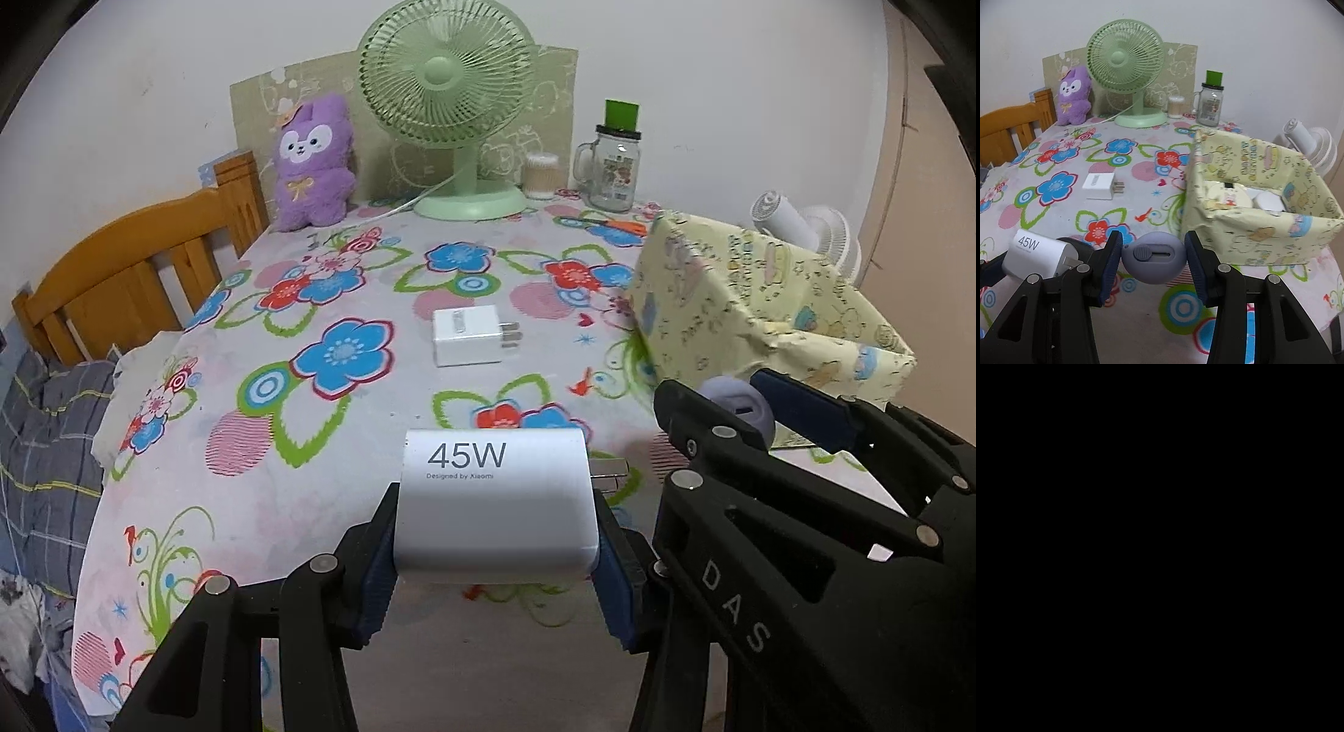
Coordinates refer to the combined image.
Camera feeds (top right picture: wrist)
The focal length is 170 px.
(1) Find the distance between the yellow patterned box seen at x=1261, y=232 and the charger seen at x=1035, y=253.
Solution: 18.0 cm
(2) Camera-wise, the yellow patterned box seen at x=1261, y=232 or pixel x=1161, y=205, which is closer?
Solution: the yellow patterned box seen at x=1261, y=232
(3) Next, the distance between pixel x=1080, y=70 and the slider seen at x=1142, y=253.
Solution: 64.7 cm
